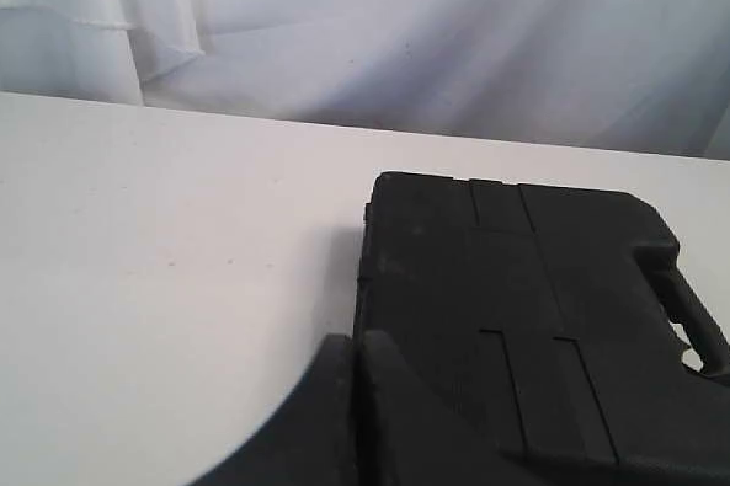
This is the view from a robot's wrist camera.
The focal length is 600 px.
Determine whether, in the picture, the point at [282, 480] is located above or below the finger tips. Below
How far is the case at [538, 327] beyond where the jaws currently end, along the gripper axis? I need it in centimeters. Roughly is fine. 18 cm
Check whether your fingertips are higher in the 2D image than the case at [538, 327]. No
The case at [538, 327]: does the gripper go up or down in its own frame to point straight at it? Down
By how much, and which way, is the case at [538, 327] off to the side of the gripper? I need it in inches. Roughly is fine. Right by 4 in
